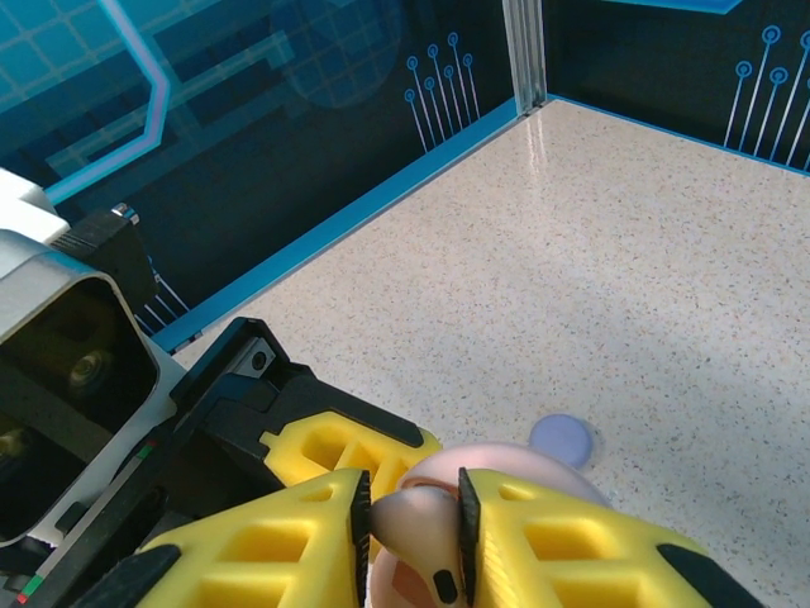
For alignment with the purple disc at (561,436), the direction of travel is right.
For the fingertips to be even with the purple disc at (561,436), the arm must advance 24.8 cm.
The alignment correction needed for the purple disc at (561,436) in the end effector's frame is 12.3 cm to the right and 19.9 cm down.
